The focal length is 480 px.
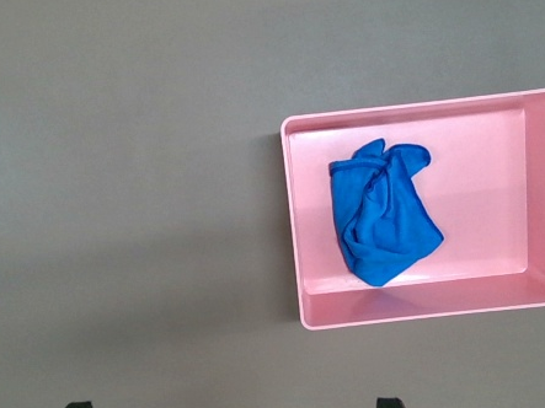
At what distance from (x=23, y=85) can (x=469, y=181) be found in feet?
1.915

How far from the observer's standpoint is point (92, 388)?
65.6cm

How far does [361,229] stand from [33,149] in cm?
43.4

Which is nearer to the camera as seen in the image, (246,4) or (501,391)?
(246,4)

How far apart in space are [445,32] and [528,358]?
44.9cm

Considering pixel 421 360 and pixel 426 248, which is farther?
pixel 421 360

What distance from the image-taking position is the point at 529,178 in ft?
2.005

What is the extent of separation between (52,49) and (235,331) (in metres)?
0.435

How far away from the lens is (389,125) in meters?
0.611

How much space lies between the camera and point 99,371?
652mm

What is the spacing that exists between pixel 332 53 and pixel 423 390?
47.1cm

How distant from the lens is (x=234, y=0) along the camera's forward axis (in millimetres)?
597

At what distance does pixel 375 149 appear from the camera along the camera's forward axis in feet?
1.986

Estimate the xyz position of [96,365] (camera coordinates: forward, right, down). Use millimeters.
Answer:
(652, -248, 228)

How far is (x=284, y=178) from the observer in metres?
0.621

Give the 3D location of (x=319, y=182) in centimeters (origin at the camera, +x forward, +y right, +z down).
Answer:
(62.0, 6.0, -2.7)

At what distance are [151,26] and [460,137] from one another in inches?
16.20

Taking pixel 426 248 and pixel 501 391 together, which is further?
pixel 501 391

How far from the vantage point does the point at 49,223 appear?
24.80 inches

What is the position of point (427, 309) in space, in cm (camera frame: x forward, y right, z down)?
(55.4, 18.2, 12.4)

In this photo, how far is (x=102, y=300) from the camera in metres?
0.641
